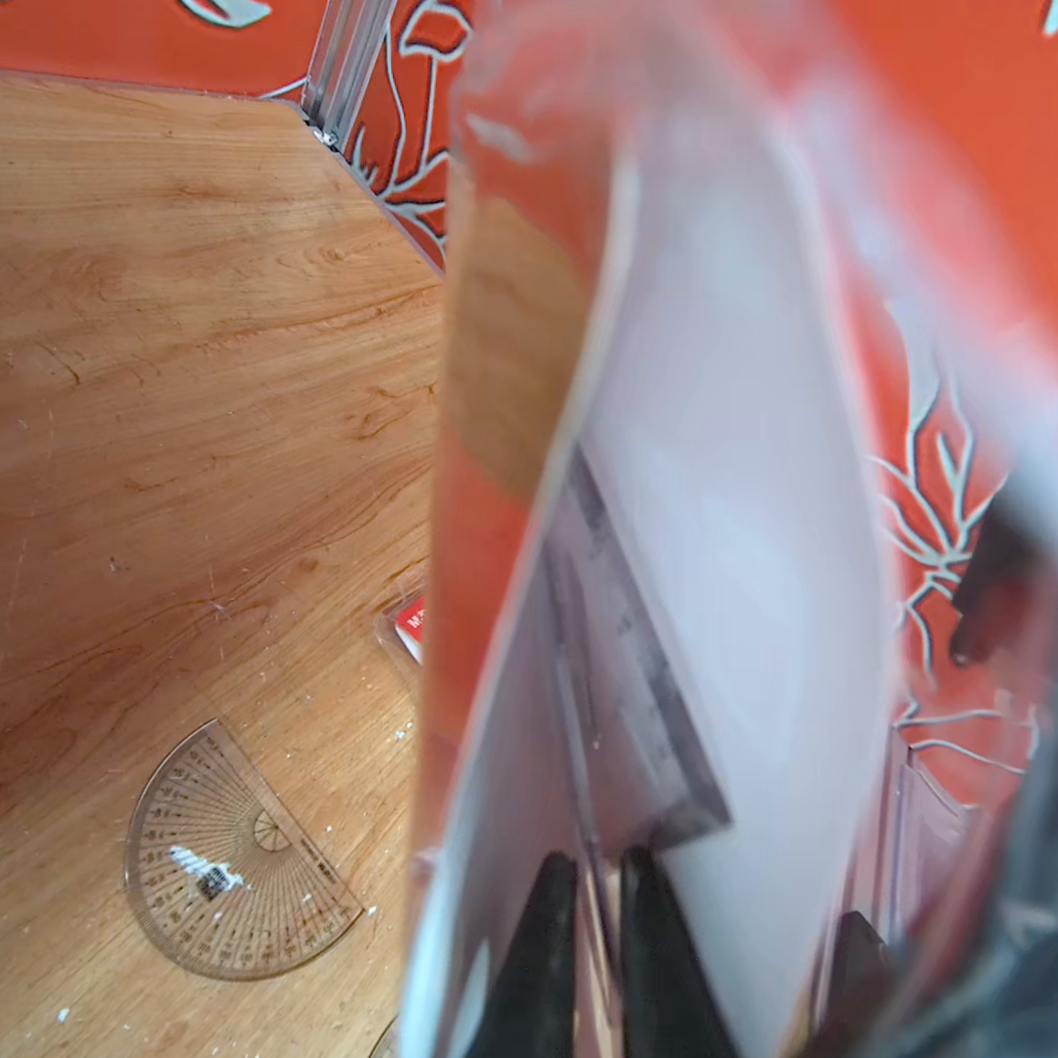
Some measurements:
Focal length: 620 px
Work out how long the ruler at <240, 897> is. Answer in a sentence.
It measures roughly 0.087 m.

